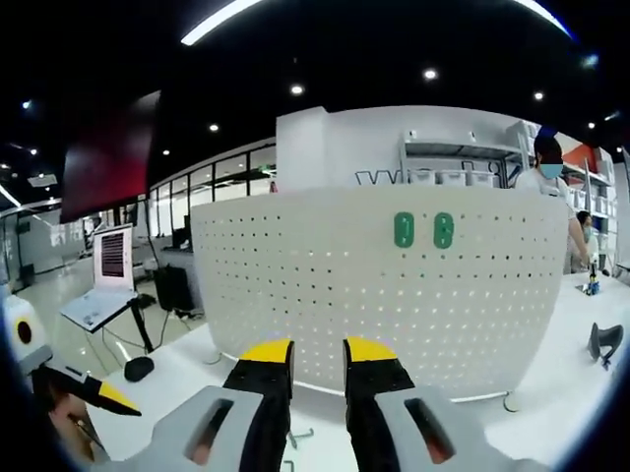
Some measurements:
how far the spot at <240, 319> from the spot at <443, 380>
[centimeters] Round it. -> About 40 cm apart.
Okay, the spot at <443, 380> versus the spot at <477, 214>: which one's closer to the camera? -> It looks like the spot at <477, 214> is nearer.
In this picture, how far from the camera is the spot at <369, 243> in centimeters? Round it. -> Maybe 26 cm.
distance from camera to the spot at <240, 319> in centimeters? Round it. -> Maybe 38 cm.
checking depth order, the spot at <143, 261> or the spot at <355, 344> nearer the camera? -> The nearer one is the spot at <355, 344>.
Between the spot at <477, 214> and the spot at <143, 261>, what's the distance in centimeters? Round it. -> Estimated: 513 cm.
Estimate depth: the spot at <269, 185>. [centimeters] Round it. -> Around 359 cm.
